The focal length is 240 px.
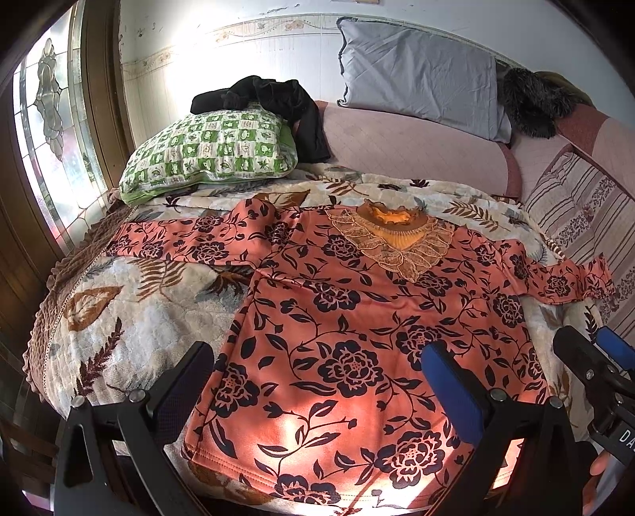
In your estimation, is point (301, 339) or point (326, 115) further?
point (326, 115)

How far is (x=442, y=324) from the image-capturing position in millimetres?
317

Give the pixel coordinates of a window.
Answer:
(51, 131)

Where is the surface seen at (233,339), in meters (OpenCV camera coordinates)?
(-0.104, 0.085, 0.286)

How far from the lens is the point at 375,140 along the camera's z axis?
60.3 centimetres

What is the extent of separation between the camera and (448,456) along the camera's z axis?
183mm

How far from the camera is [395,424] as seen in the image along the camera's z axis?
0.218m

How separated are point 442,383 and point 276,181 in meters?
0.628

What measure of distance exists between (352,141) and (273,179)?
24.6cm

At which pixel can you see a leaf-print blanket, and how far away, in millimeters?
[131,313], 306 millimeters

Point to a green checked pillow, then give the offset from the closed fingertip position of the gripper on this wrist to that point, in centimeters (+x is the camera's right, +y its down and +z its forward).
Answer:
[210, 151], offset (-25.6, -32.7, 36.3)

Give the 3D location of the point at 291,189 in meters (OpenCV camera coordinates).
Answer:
(-0.063, -0.210, 0.593)

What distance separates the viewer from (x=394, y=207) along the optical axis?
1.766 feet

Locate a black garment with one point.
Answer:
(274, 104)

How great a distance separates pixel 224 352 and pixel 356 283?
218mm

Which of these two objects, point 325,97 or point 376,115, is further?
point 325,97

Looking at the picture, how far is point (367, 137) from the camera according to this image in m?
0.603

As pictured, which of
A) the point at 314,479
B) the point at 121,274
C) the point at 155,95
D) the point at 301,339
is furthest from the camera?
the point at 155,95

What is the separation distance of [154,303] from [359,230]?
1.265ft

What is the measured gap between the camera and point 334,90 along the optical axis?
0.722m

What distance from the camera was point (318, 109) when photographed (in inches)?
23.98
